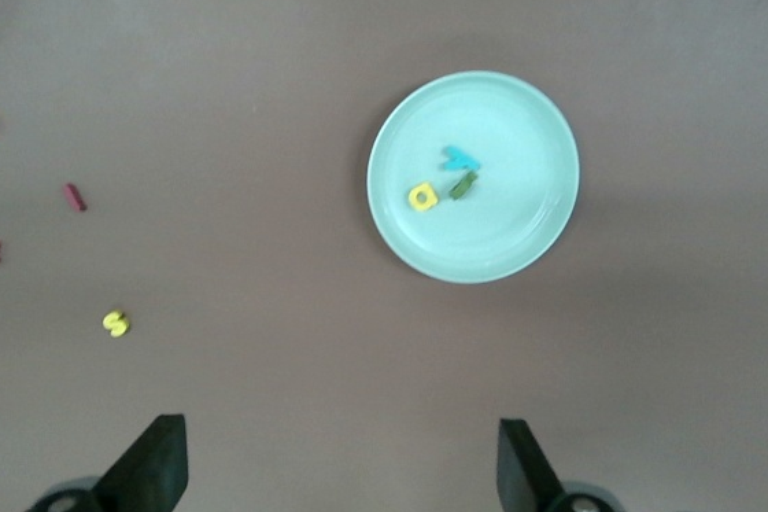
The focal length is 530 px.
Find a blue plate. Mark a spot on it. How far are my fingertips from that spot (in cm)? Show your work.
Where the fingertips would meet: at (347, 430), depth: about 16.4 cm
Blue plate: at (480, 238), depth: about 53.3 cm
Forward = object depth - fingertip depth = 53.3 - 16.4 = 36.9 cm
Right of the fingertips: about 11.0 cm
Down from the fingertips: about -5.9 cm
Total distance = sqrt(forward^2 + right^2 + down^2) = sqrt(36.9^2 + 11.0^2 + (-5.9)^2) = 39.0 cm
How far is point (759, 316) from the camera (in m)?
0.559
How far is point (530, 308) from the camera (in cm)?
55.7
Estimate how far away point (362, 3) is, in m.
0.479
